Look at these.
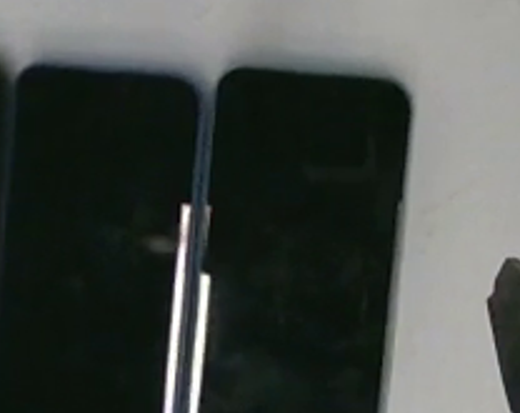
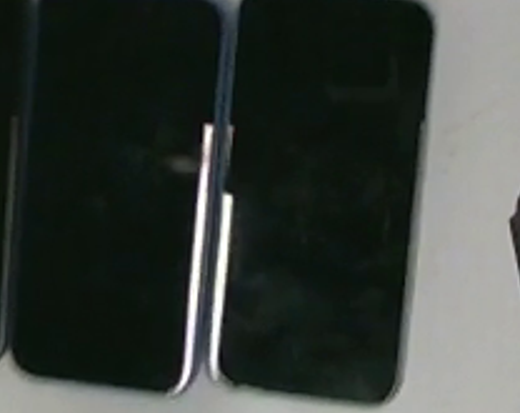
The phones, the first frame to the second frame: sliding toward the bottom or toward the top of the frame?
Toward the top.
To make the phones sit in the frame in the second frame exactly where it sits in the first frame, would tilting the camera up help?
Yes.
